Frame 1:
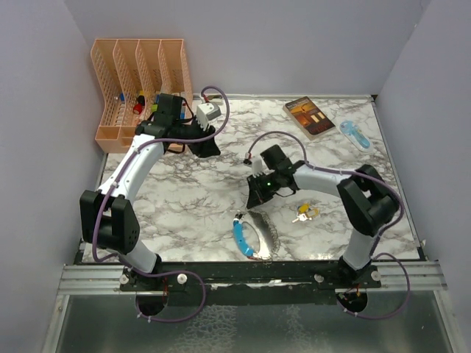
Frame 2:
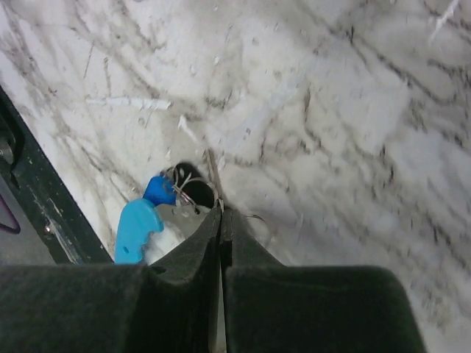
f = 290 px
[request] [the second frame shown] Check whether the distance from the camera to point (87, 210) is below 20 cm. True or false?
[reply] False.
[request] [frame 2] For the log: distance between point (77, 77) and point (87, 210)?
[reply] 12.3 cm.
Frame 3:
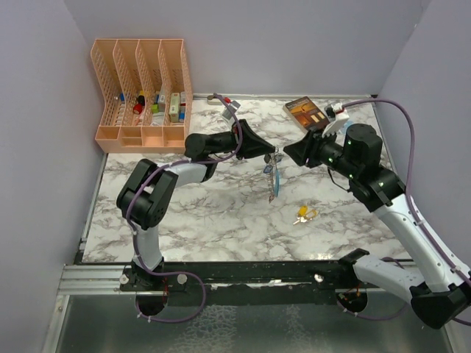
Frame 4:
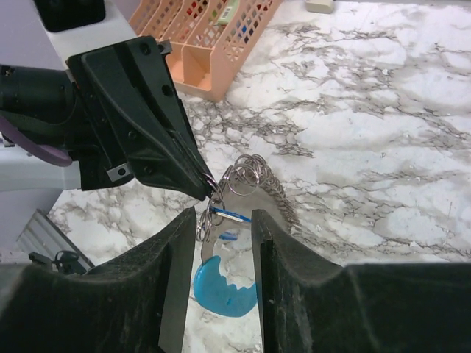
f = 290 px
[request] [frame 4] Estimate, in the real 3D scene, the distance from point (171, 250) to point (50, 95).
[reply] 21.2 cm.
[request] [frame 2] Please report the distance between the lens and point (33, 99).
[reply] 27.3 cm.
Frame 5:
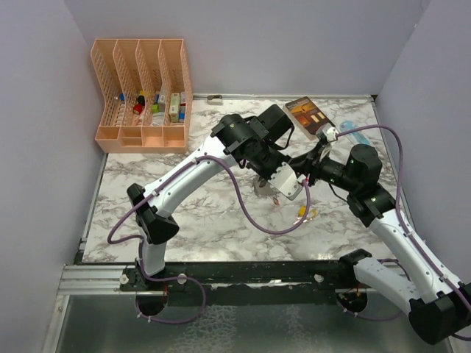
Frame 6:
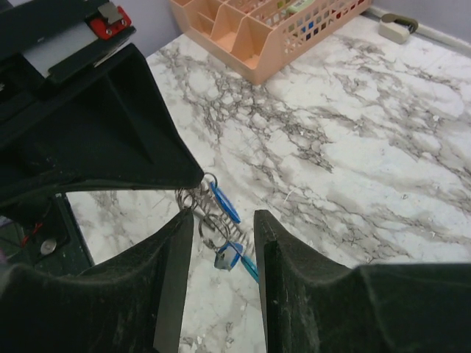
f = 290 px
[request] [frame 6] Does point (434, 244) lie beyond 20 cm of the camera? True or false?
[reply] True.
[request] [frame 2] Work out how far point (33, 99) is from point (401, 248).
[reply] 32.2 cm.
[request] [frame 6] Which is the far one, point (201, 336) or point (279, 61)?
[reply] Point (279, 61).
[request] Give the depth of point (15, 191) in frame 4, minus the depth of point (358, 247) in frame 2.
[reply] 55.8 cm.
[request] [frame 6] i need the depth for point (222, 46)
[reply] 63.6 cm.
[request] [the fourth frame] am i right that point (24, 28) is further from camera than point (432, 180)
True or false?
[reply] True.
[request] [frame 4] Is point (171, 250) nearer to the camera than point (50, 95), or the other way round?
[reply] Point (171, 250).
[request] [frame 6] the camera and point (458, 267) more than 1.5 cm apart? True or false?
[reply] True.
